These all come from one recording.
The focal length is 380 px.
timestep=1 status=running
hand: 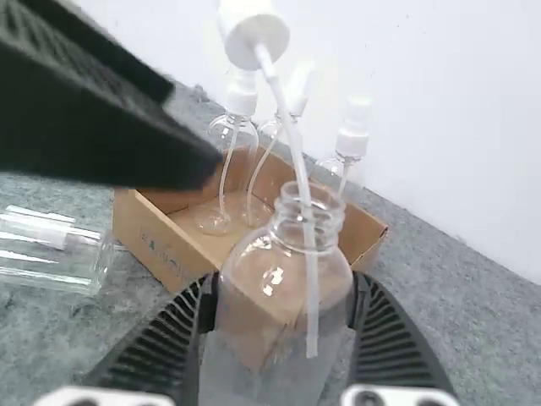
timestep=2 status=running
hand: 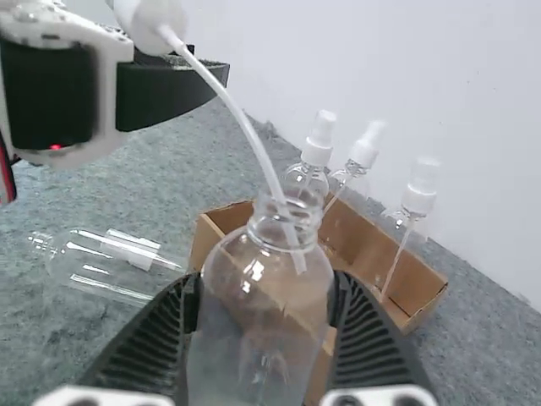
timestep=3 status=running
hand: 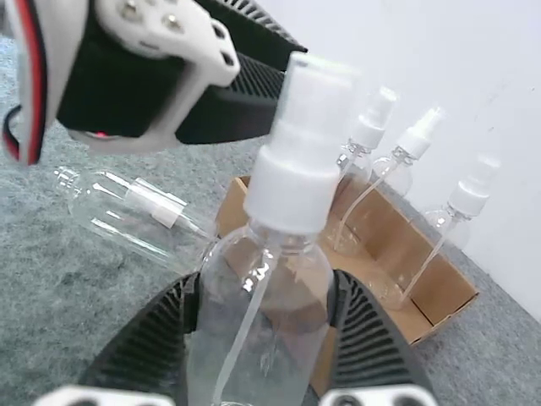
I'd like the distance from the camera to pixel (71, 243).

24.4 cm

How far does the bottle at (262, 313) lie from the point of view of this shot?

11.1 cm

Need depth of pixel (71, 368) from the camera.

19.1 cm

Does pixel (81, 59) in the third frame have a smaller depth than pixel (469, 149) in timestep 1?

yes

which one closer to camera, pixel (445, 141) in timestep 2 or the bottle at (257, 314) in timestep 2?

the bottle at (257, 314) in timestep 2

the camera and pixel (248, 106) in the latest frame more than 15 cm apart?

no

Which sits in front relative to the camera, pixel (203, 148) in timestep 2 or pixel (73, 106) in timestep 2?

pixel (73, 106) in timestep 2

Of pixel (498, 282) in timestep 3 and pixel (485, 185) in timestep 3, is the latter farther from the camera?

no

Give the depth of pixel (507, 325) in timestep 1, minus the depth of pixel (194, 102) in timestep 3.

24.1 cm

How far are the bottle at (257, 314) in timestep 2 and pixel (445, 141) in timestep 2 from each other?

41.4 cm

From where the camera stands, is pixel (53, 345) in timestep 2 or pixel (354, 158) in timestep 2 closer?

pixel (53, 345) in timestep 2

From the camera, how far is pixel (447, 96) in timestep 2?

44.5 cm

